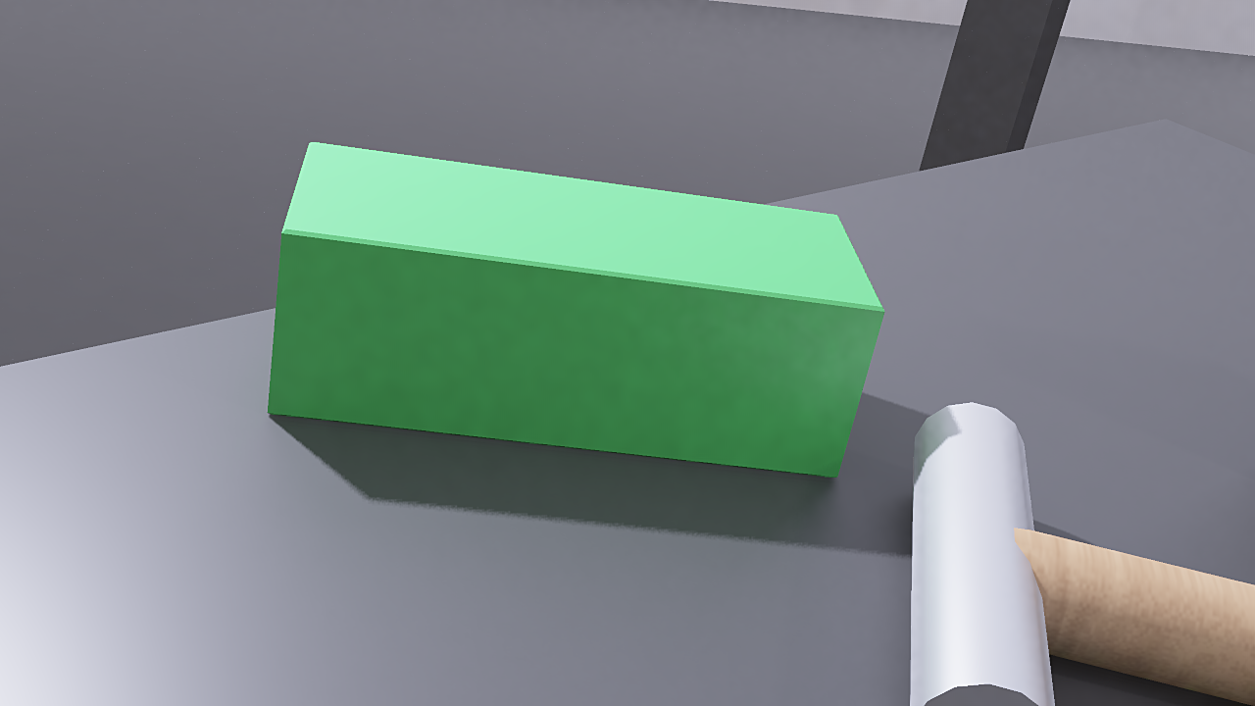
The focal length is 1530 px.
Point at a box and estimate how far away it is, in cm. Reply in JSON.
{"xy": [569, 314], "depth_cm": 35.3}
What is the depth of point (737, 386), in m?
0.366
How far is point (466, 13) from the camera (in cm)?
325.1
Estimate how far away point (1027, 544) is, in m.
0.321
